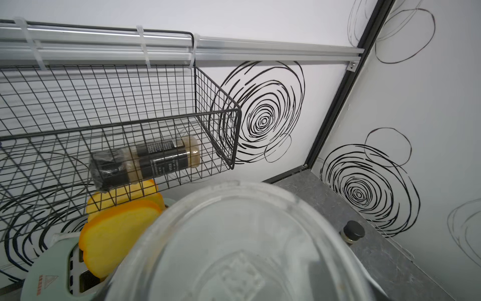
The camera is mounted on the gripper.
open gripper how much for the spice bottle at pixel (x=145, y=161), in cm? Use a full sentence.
Side to side, the width of the spice bottle at pixel (x=145, y=161) is about 3.7 cm.

